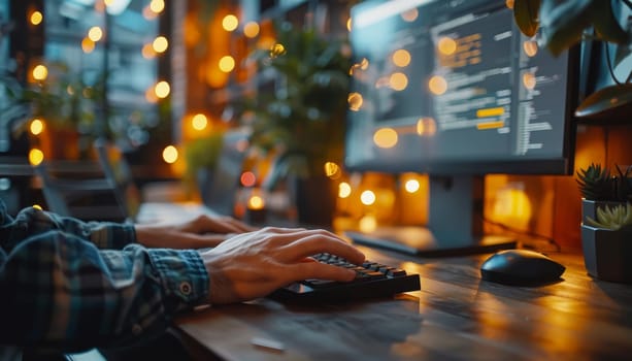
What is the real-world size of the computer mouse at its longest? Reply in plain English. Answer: Maybe 4 inches.
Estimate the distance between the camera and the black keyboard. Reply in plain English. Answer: The depth is 35 inches.
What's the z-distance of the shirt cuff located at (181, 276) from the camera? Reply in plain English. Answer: Somewhere near 33 inches.
